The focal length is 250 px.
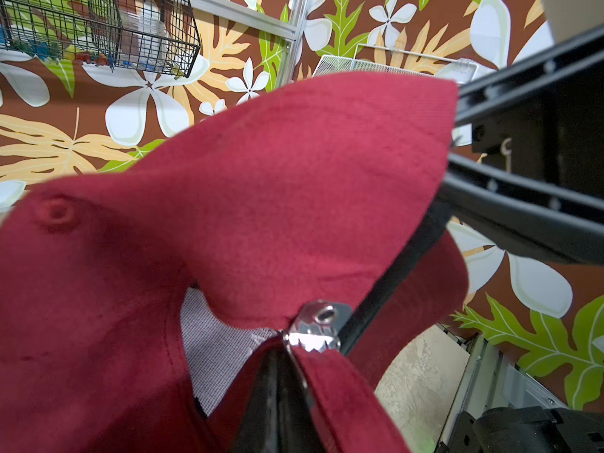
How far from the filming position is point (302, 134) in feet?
0.213

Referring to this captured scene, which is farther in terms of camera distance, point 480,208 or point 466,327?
point 466,327

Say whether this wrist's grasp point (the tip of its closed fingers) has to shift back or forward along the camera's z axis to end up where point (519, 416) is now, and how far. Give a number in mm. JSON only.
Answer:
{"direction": "forward", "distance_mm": 196}

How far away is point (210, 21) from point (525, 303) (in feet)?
2.739

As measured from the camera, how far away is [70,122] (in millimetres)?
449

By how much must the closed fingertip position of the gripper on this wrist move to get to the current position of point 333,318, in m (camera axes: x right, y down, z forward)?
(0.020, -0.020, -0.008)

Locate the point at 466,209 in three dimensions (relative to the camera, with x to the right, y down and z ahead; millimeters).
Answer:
(50, -5, 83)

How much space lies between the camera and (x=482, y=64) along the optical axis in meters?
0.472

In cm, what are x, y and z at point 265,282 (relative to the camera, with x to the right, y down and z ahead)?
(-1.1, 1.6, 7.6)

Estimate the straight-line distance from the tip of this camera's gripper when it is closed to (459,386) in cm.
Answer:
51.3

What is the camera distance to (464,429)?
0.405m

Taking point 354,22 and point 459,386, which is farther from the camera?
point 354,22

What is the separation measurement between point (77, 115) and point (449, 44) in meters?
0.720

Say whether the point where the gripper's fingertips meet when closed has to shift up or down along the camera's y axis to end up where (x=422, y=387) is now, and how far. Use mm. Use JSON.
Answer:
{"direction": "down", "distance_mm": 200}

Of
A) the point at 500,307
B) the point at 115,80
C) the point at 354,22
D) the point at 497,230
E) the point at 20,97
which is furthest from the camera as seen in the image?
the point at 354,22

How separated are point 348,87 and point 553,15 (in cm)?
11.9

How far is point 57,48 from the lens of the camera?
29.6 cm

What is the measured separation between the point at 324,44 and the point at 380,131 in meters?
0.730

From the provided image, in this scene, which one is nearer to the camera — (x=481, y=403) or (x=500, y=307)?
(x=481, y=403)

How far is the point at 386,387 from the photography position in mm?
422

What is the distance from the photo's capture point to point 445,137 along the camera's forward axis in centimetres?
6.9

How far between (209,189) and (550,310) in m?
0.656

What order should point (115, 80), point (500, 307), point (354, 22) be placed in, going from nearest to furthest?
point (115, 80) → point (500, 307) → point (354, 22)

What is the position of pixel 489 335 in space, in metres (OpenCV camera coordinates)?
(0.391, 0.214, 0.580)

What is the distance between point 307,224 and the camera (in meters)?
0.073

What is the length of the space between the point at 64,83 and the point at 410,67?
668mm

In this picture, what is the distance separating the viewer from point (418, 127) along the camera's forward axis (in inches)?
2.61
